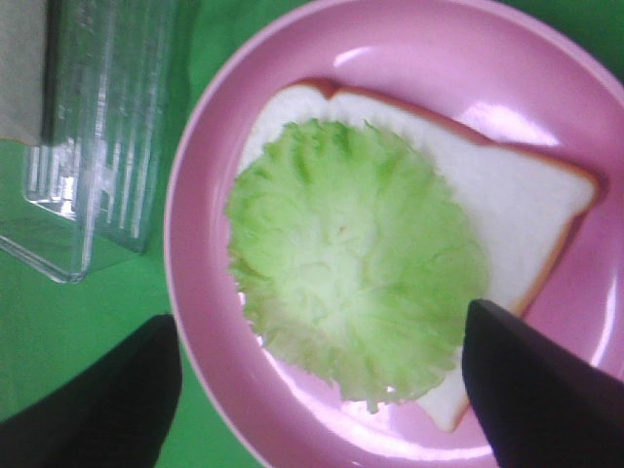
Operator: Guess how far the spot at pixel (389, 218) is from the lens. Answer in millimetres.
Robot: 180mm
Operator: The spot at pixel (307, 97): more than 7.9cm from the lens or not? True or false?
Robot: True
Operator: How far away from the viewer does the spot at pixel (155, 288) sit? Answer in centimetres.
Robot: 28.7cm
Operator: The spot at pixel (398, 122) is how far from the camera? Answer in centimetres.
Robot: 17.6cm
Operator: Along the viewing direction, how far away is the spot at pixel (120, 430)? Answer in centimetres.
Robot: 8.7cm
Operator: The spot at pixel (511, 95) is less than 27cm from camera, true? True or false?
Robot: True
